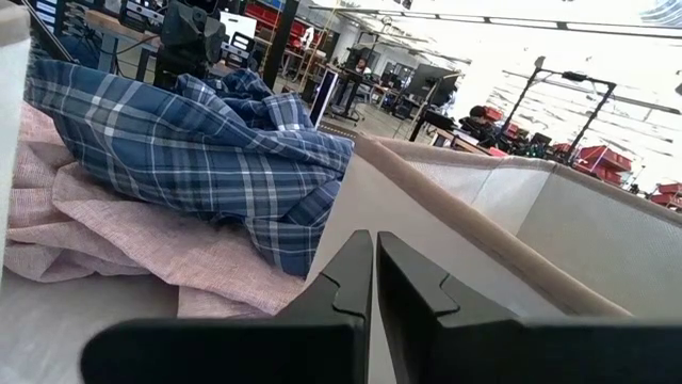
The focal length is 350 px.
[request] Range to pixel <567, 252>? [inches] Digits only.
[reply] 12.7
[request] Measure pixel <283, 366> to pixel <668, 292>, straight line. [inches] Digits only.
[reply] 14.2
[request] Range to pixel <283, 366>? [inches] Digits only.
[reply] 1.4
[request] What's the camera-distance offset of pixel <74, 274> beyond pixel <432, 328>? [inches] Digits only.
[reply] 7.9
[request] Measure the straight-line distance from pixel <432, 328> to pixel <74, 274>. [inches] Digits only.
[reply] 11.8
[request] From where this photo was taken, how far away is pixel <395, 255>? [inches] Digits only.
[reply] 3.4
